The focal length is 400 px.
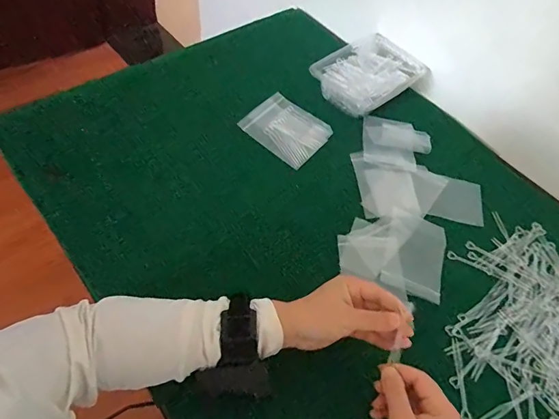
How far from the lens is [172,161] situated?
56.1cm

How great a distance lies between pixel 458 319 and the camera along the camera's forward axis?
0.486 metres

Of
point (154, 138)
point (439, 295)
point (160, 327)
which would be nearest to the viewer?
point (160, 327)

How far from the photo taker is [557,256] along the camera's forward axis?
545 millimetres

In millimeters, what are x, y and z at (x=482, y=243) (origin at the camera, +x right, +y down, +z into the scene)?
(278, 47, 549)

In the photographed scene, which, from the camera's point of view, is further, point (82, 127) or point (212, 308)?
point (82, 127)

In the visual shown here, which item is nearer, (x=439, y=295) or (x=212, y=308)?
(x=212, y=308)

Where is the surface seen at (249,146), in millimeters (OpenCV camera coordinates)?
(-46, -96, 606)

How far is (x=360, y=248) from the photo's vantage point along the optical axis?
0.511 meters

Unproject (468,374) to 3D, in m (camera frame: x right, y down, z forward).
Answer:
(0.212, 0.185, 0.450)

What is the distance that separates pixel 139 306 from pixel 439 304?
34.9 centimetres

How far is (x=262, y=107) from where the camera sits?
63.6 centimetres

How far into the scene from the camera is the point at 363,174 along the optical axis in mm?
595

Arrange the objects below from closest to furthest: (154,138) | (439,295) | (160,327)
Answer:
(160,327), (439,295), (154,138)

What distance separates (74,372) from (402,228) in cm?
41.0

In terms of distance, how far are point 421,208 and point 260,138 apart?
0.257 m

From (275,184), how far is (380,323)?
26.6 cm

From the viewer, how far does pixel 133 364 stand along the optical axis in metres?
0.385

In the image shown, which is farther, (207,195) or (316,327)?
(207,195)

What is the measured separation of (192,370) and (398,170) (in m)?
0.395

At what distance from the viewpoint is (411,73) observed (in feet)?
2.215

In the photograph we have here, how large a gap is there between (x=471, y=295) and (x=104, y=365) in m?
0.427

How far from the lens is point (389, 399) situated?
380 mm
